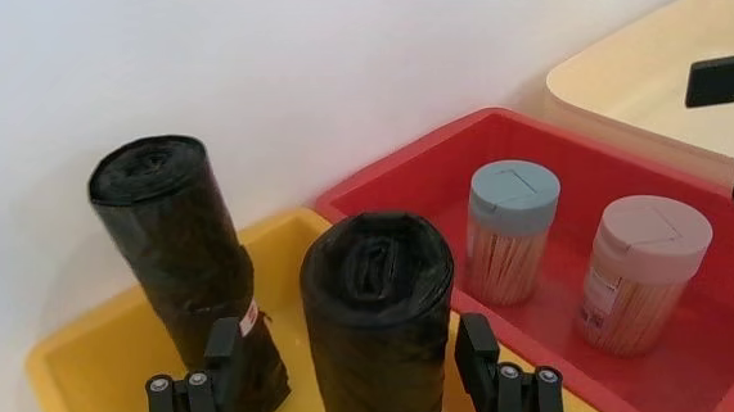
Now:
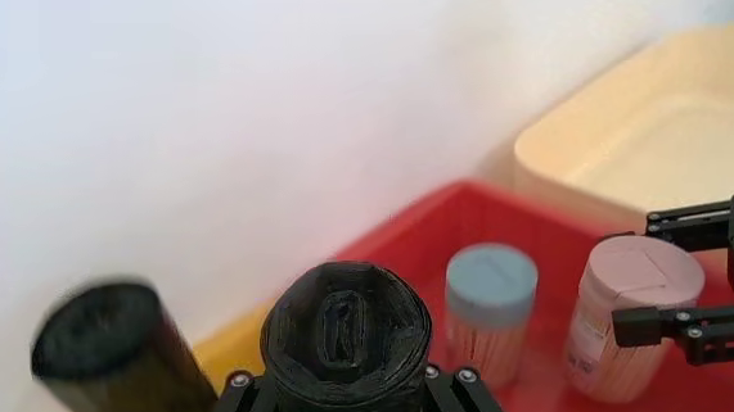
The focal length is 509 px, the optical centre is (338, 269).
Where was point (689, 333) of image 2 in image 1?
moved
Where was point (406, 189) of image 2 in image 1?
[436, 110]
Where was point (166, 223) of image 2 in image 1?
[207, 107]
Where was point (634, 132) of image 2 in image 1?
[668, 82]
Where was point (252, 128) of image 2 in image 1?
[294, 22]
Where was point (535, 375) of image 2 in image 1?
[549, 292]
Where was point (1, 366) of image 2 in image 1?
[50, 224]
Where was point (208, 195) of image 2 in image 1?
[248, 85]
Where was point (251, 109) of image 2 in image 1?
[294, 2]
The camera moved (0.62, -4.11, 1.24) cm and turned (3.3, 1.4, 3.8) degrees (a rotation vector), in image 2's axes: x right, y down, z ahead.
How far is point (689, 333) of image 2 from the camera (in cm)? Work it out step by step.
Match in image 1: it moved, so can't triangulate
Estimated depth ≈ 20.1 cm
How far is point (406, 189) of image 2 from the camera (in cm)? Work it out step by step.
Match in image 1: (436, 110)
Lens distortion: small
Corrected for the turn = (436, 110) rotated by (-3.3, -1.4, -3.8) degrees = (412, 137)
Parallax in y = 137 − 189 = -52 px
Pixels from centre = 137 − 269 = -132 px
Depth = (focal length × move down − pixels from centre × move ahead) / parallax = (509 × (-4.11) − (-132) × 1.24) / (-52) = (-2091.99 − (-163.68)) / (-52) = -1928.31 / (-52) = 37.1 cm
